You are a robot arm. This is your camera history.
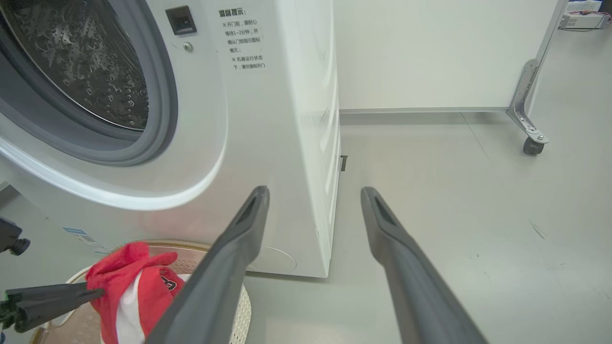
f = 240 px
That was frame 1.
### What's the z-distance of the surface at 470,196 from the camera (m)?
0.599 m

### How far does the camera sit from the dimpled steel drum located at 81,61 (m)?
0.480 m

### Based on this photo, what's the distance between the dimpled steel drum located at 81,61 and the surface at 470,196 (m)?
0.964 m

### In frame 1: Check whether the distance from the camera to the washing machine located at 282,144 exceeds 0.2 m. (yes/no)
Yes

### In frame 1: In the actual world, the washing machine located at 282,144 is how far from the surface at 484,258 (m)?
0.492 m

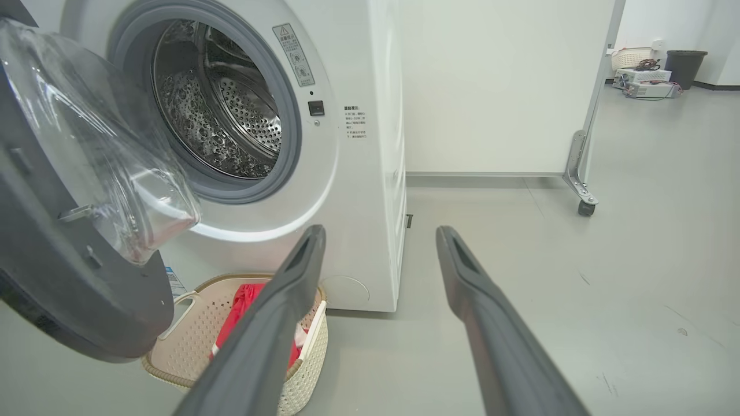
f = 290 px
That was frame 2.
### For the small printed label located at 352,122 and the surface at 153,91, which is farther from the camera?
The surface at 153,91

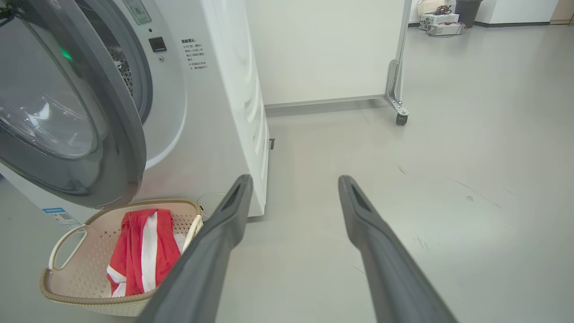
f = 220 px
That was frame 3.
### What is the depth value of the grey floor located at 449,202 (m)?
0.609 m

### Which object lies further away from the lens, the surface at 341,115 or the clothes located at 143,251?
The surface at 341,115

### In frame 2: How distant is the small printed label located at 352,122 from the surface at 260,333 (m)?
0.382 m

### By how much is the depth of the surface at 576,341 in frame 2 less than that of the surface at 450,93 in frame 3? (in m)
0.573 m

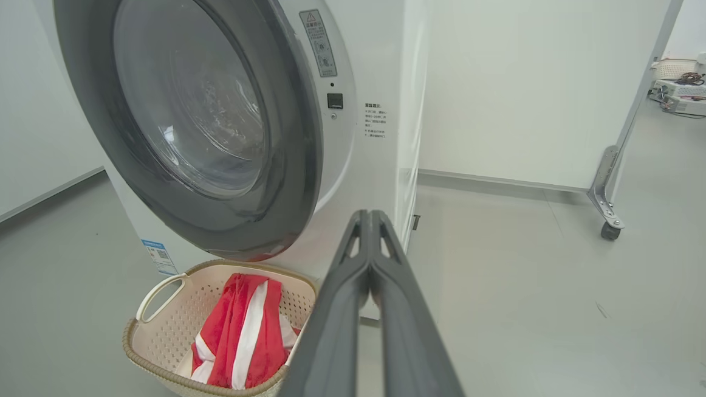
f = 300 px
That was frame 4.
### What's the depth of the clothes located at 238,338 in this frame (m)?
0.477 m

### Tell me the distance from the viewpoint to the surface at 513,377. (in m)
0.518 m

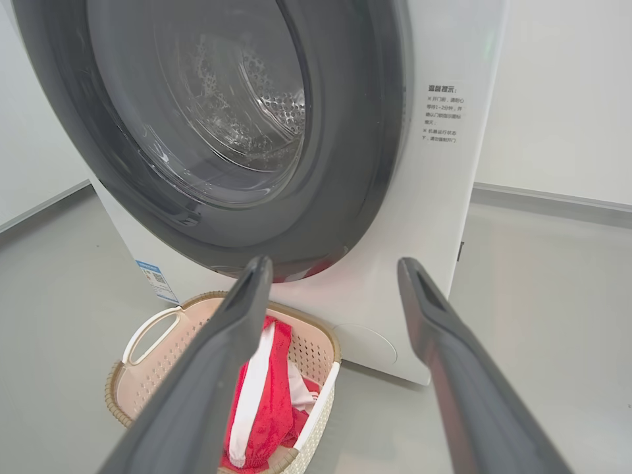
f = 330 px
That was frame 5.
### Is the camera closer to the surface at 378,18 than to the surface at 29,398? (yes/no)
Yes

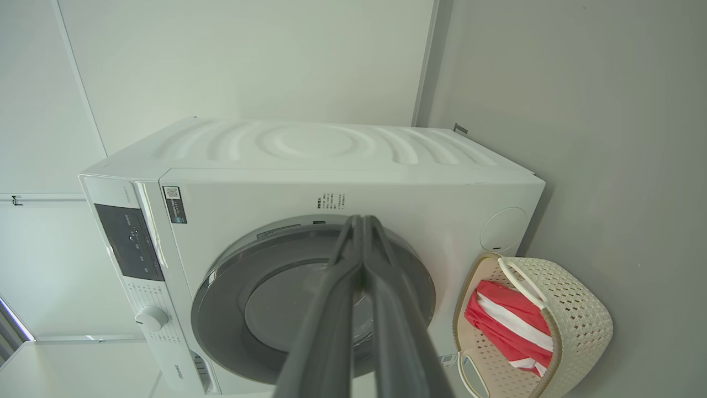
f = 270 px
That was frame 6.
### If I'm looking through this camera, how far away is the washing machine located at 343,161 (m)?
0.543 m

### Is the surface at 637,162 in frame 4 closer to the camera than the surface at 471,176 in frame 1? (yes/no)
No

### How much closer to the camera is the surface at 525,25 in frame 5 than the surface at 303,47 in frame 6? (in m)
0.180 m

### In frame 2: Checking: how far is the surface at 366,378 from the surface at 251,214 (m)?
0.388 m

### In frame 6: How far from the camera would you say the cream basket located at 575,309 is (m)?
0.403 m

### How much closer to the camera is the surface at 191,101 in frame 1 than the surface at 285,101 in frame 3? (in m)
0.796 m

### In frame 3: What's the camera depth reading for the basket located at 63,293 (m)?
0.400 m

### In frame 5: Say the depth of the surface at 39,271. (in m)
0.903 m

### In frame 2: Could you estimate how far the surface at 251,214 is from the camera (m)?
0.545 m

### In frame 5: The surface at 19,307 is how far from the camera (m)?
0.781 m

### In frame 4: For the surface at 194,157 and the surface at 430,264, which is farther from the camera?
The surface at 430,264

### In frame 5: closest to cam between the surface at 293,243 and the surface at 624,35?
The surface at 293,243

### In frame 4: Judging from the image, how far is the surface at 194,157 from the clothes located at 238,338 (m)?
0.326 m

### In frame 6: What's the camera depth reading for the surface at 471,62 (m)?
0.843 m

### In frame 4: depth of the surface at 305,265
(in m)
0.576 m

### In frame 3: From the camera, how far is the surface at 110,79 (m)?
0.239 m

